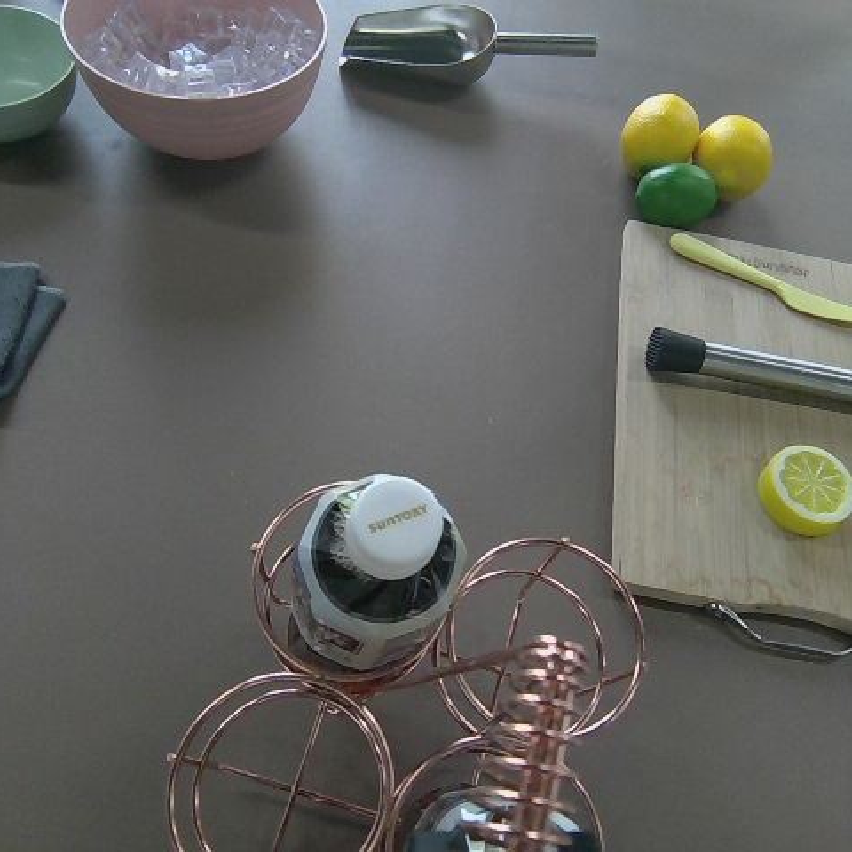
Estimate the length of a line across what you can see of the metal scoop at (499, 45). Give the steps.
True size: about 23.1 cm
Edges: (345, 45), (595, 45)
Size in pixels = 595 - 345 = 250 px
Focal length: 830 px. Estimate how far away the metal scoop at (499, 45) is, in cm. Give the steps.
Distance from the camera = focal length * true size / size in pixels = 830 * 23.1 / 250 = 76.7 cm
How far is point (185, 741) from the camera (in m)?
0.44
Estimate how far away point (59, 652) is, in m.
0.46
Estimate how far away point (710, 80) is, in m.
0.84
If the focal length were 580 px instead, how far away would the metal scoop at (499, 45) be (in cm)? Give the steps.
Distance from the camera = focal length * true size / size in pixels = 580 * 23.1 / 250 = 53.6 cm
